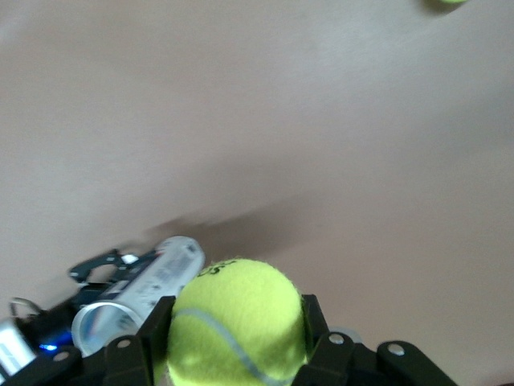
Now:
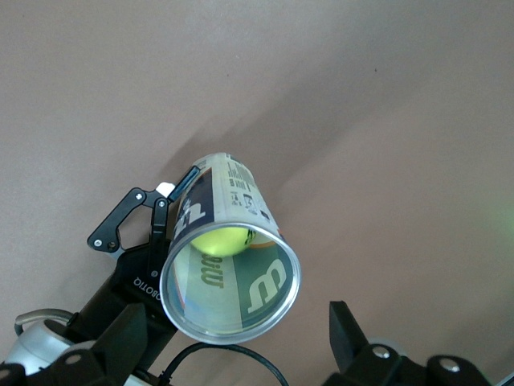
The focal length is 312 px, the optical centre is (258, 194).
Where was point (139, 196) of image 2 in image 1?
[109, 259]
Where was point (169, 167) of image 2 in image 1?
[153, 232]
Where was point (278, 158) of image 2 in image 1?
[228, 253]
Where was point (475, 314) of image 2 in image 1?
out of view
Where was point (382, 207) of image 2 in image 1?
hidden
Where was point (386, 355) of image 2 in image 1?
on the gripper
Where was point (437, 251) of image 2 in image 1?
hidden
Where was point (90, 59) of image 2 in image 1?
[129, 153]
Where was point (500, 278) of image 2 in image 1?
out of view
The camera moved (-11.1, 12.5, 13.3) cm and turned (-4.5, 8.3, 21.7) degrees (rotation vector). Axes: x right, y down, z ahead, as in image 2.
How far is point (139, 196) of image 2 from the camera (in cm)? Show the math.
Match in image 1: (109, 259)
Lens distortion: small
Corrected for the turn = (109, 259) rotated by (4.5, -8.3, -21.7) degrees = (87, 300)
Parallax in y = 300 - 196 = 104 px
Pixels from centre = 300 - 194 = 106 px
Depth = (focal length * move down - pixels from centre * move ahead) / parallax = (312 * 12.5 - 106 * 13.3) / 104 = (3900 - 1409.8) / 104 = 2490.2 / 104 = 23.9 cm
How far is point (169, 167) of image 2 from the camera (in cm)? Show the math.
Match in image 1: (153, 232)
Lens distortion: small
Corrected for the turn = (153, 232) rotated by (4.5, -8.3, -21.7) degrees = (121, 256)
Parallax in y = 256 - 167 = 89 px
Pixels from centre = 256 - 194 = 62 px
Depth = (focal length * move down - pixels from centre * move ahead) / parallax = (312 * 12.5 - 62 * 13.3) / 89 = (3900 - 824.6) / 89 = 3075.4 / 89 = 34.6 cm
